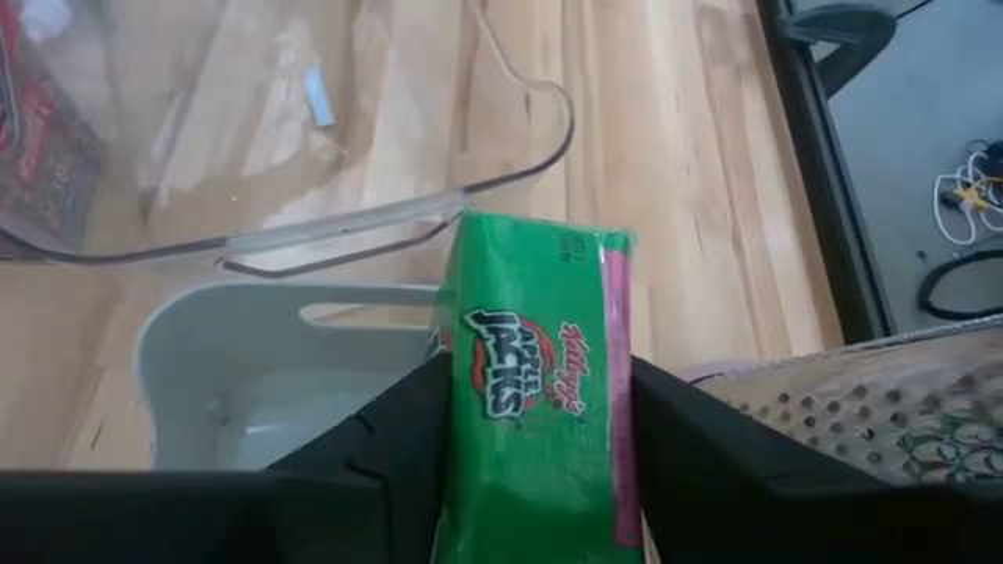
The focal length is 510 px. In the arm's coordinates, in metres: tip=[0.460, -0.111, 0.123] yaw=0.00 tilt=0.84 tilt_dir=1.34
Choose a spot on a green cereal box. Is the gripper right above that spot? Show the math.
Green cereal box: at (535, 408)
Spot straight below the gripper: (547, 372)
Error right in the image ≈ -0.009 m
Error up in the image ≈ -0.013 m
Image right, in the arm's axes = (cos(yaw), sin(yaw)) = (cos(0.00), sin(0.00)) = (1.000, 0.000)
Image up, in the arm's axes = (-sin(yaw), cos(yaw)) = (0.000, 1.000)
Move = error right · image right + error up · image up = -0.009 · (1.000, 0.000) + (-0.013) · (0.000, 1.000) = (-0.009, -0.013) m
Goal = tip + move = (0.460, -0.111) + (-0.009, -0.013) = (0.451, -0.124) m
Distance to move = √((-0.009)² + (-0.013)²) = 0.016 m
Lined up (within 0.02 m)? 0.016 < 0.02, so yes
